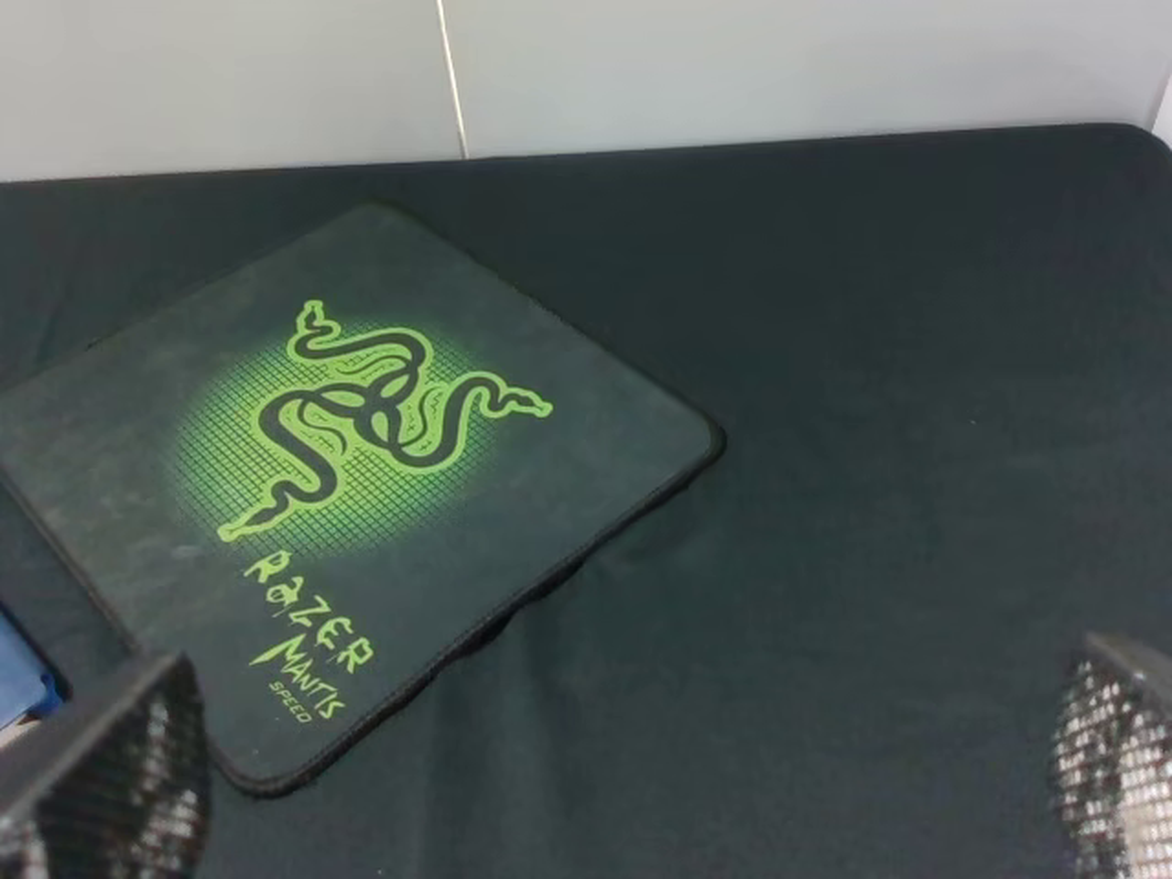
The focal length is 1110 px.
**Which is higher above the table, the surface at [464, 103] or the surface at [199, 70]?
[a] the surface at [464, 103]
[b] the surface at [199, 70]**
b

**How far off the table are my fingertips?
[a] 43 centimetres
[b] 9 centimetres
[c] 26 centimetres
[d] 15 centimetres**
c

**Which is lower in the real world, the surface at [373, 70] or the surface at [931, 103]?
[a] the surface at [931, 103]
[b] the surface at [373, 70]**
a

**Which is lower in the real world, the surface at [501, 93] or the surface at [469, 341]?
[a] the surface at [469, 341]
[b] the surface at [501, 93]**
a

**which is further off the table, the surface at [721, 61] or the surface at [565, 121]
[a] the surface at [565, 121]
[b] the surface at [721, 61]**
b

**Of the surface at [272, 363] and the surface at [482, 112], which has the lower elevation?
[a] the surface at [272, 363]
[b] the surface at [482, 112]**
a

